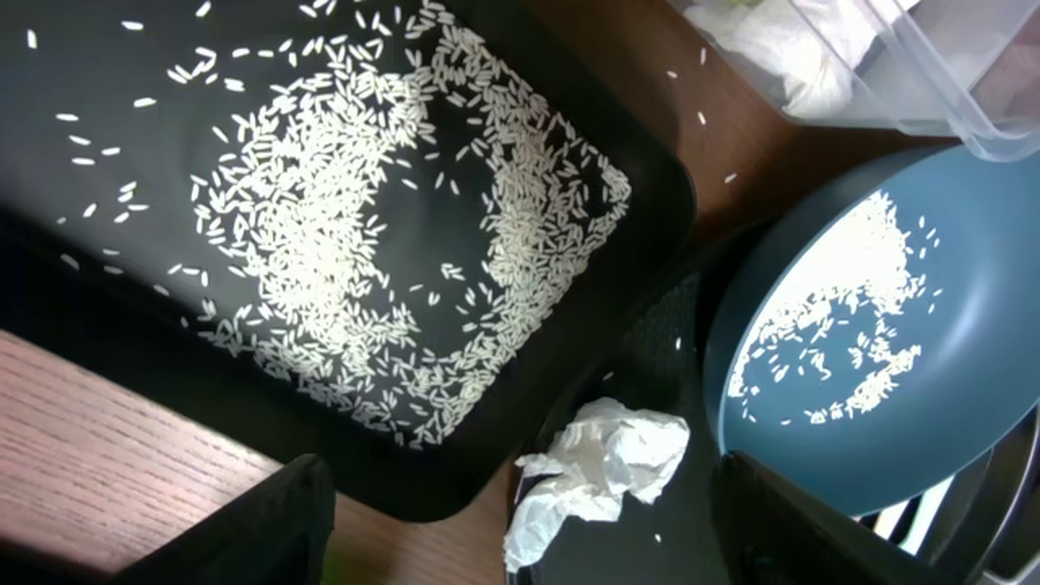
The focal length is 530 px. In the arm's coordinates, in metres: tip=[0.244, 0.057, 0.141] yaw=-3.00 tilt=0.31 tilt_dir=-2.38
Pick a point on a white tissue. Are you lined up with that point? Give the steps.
White tissue: pixel (615, 454)
Where the gripper would land: (434, 280)
Gap right in the picture ≈ 0.078 m
Gap up in the picture ≈ -0.081 m
Picture right, in the arm's axes = (cos(yaw), sin(yaw)) = (cos(-3.00), sin(-3.00)) = (-0.990, -0.141)
Picture up, in the arm's axes = (-sin(yaw), cos(yaw)) = (0.141, -0.990)
Move = gap right · picture right + gap up · picture up = 0.078 · (-0.990, -0.141) + (-0.081) · (0.141, -0.990) = (-0.089, 0.069) m
New position = tip + move = (0.244, 0.057) + (-0.089, 0.069) = (0.155, 0.126) m
Length of the move = √((-0.089)² + 0.069²) = 0.113 m
Lined up (within 0.02 m)? 0.113 ≥ 0.02, so no
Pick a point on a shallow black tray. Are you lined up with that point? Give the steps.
Shallow black tray: pixel (91, 316)
Where the gripper would land: (434, 280)
Gap right in the picture ≈ -0.129 m
Gap up in the picture ≈ -0.005 m
Picture right, in the arm's axes = (cos(yaw), sin(yaw)) = (cos(-3.00), sin(-3.00)) = (-0.990, -0.141)
Picture up, in the arm's axes = (-sin(yaw), cos(yaw)) = (0.141, -0.990)
Move = gap right · picture right + gap up · picture up = -0.129 · (-0.990, -0.141) + (-0.005) · (0.141, -0.990) = (0.127, 0.023) m
New position = tip + move = (0.244, 0.057) + (0.127, 0.023) = (0.371, 0.080) m
Length of the move = √(0.127² + 0.023²) = 0.129 m
Lined up (within 0.02 m)? 0.129 ≥ 0.02, so no
